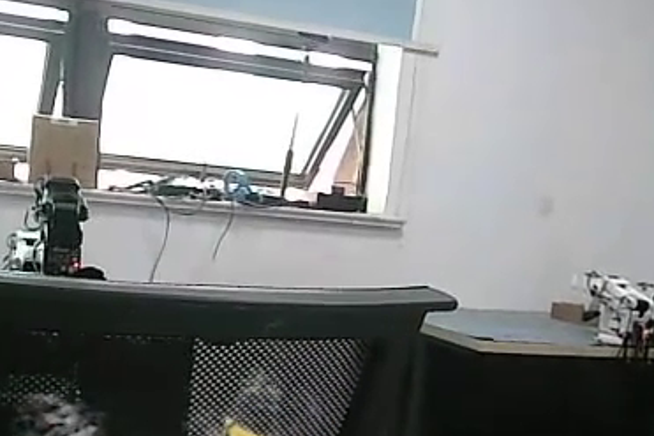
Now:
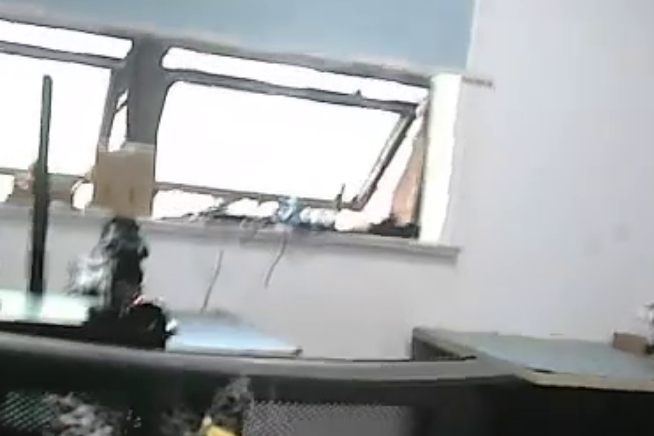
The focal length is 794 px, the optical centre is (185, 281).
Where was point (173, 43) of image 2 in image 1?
[114, 12]
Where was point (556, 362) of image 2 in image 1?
[497, 331]
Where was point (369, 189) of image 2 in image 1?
[314, 165]
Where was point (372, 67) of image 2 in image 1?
[318, 38]
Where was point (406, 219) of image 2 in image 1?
[352, 193]
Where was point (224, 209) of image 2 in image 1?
[170, 182]
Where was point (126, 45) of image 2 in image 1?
[63, 15]
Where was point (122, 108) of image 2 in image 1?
[62, 84]
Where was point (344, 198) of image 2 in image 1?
[290, 172]
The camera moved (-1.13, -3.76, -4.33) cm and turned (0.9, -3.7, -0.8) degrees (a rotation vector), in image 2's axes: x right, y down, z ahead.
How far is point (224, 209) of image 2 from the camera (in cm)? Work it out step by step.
Same point in image 1: (170, 182)
Lens distortion: small
With the camera's turn undone = (170, 182) rotated by (-0.9, 3.7, 0.8) degrees = (223, 195)
Parallax in y = 195 − 209 = -14 px
Pixels from centre = 195 − 281 = -86 px
Depth = (focal length × move down − pixels from centre × move ahead) ÷ parallax = (794 × (-3.76) − (-86) × (-4.33)) ÷ (-14) = (-2985.44 − 372.38) ÷ (-14) = -3357.82 ÷ (-14) = 239.8 cm
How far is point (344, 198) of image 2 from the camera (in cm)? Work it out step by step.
Same point in image 1: (290, 172)
Lens distortion: small
With the camera's turn undone = (290, 172) rotated by (-0.9, 3.7, 0.8) degrees = (344, 185)
Parallax in y = 185 − 198 = -13 px
Pixels from centre = 185 − 281 = -96 px
Depth = (focal length × move down − pixels from centre × move ahead) ÷ parallax = (794 × (-3.76) − (-96) × (-4.33)) ÷ (-13) = (-2985.44 − 415.68) ÷ (-13) = -3401.12 ÷ (-13) = 261.6 cm
